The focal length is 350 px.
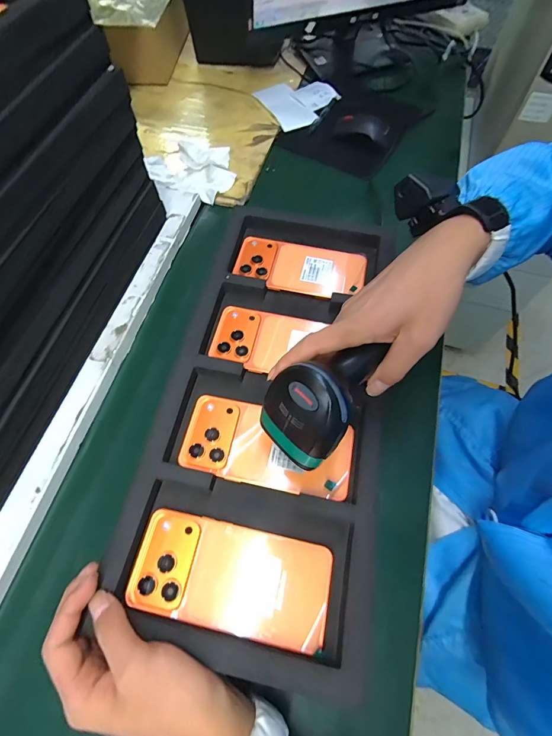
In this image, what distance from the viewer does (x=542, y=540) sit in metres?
0.270

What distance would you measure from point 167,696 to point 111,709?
3.6cm

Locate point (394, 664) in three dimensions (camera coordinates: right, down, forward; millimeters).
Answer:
(107, 267, 314)

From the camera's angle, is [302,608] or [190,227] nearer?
[302,608]

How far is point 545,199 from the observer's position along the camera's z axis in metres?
0.298

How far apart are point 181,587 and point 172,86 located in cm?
89.8

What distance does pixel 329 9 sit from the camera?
0.663 m

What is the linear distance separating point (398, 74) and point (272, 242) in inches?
23.67

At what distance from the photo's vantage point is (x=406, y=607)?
0.346 meters

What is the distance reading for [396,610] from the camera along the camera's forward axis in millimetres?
343

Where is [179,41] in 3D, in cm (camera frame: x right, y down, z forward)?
(-20.9, -70.6, 75.1)

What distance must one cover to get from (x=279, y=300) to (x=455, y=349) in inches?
41.31

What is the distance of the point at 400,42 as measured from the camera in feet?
2.564

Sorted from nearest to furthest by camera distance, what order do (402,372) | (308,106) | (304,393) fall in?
1. (304,393)
2. (402,372)
3. (308,106)

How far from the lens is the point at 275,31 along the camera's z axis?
0.676 m

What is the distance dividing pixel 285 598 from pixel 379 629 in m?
0.116

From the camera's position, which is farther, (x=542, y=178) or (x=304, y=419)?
(x=542, y=178)

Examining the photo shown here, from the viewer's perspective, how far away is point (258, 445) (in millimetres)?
335

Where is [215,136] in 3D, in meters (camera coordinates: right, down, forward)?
(-0.109, -0.418, 0.629)

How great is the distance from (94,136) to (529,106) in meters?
0.663

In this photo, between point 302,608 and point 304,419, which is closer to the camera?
point 304,419

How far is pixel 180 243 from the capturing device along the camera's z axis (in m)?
0.522

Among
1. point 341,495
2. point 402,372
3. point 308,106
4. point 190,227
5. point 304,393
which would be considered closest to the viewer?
point 304,393
